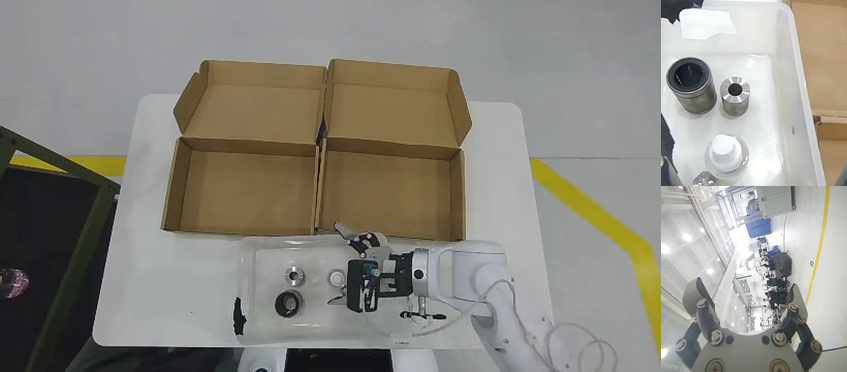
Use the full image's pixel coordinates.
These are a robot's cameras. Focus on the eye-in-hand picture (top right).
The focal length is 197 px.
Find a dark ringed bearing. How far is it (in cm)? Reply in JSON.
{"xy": [690, 89], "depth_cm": 22.6}
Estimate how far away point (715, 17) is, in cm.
26.5
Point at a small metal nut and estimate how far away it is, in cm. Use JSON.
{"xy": [704, 184], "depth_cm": 20.9}
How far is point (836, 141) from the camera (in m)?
0.292
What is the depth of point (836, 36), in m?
0.380
